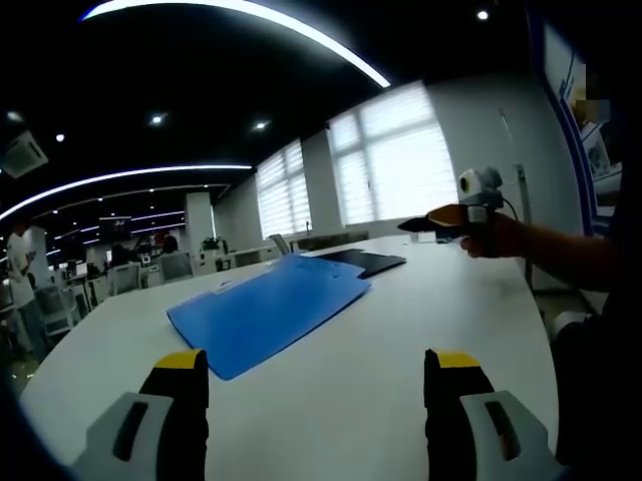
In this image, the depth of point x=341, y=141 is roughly 285.8 centimetres.
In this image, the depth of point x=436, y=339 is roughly 18.3 centimetres.
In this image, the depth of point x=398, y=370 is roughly 15.2 centimetres.
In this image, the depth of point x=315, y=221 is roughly 357.4 centimetres.
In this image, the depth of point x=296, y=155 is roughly 367.3 centimetres.
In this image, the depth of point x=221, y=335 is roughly 24.4 centimetres.
